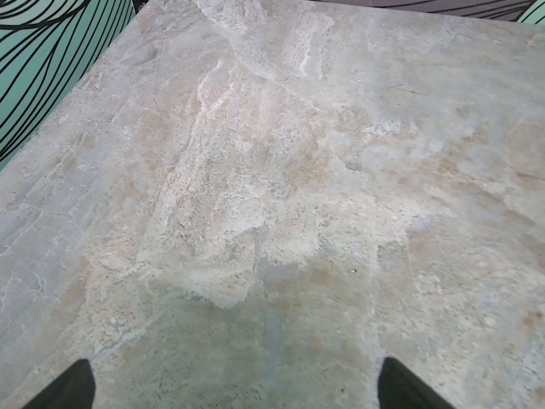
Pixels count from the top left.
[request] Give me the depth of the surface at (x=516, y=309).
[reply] 17.4 cm.
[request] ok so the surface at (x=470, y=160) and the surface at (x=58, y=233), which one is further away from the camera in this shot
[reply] The surface at (x=470, y=160).
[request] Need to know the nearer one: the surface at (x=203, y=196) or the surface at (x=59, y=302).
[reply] The surface at (x=59, y=302).
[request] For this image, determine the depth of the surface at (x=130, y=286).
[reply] 16.0 cm.
